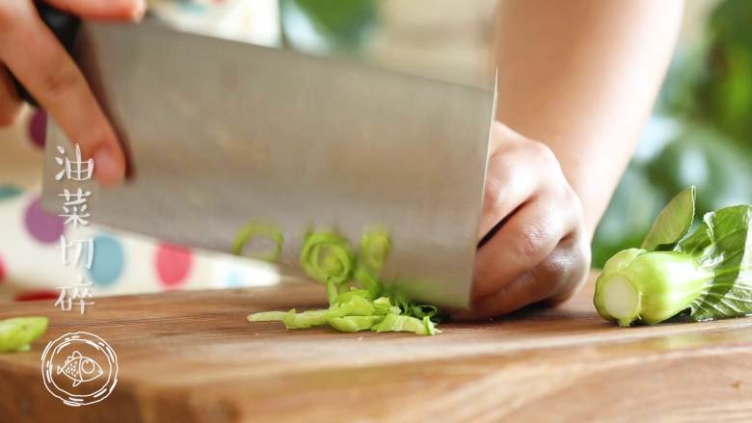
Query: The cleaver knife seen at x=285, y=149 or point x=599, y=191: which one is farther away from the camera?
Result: point x=599, y=191
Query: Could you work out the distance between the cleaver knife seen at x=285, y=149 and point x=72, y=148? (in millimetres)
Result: approx. 96 millimetres
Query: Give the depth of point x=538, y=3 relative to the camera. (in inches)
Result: approx. 29.0 inches
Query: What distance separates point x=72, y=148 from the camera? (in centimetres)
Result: approx. 61.1 centimetres
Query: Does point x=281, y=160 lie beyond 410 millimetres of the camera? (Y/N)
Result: Y
